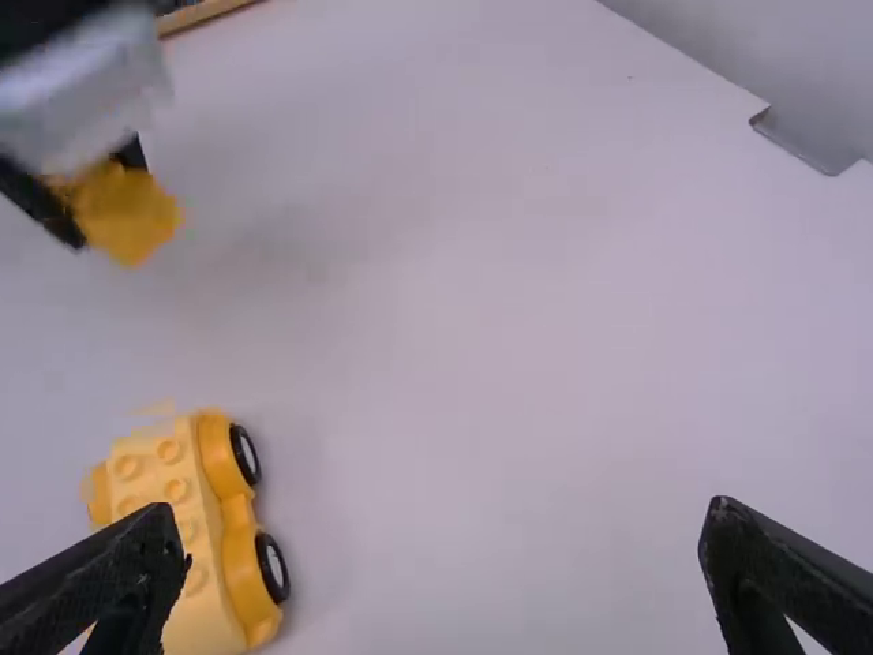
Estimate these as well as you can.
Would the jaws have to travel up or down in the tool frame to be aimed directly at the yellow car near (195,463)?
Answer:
down
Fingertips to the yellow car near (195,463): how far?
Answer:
14.0 centimetres
